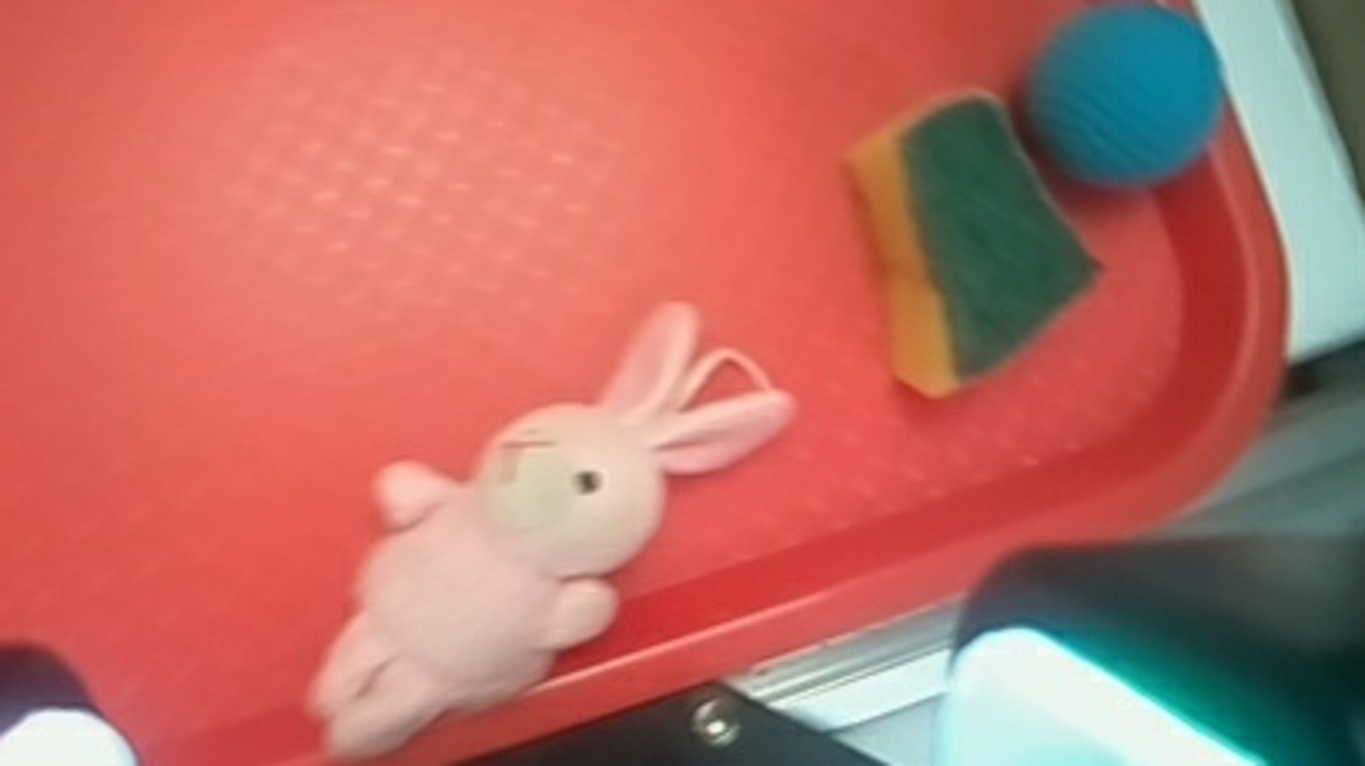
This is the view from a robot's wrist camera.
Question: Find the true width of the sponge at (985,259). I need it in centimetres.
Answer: 3.7 centimetres

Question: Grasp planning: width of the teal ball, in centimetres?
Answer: 3.8 centimetres

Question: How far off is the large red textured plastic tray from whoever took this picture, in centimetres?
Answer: 23.6 centimetres

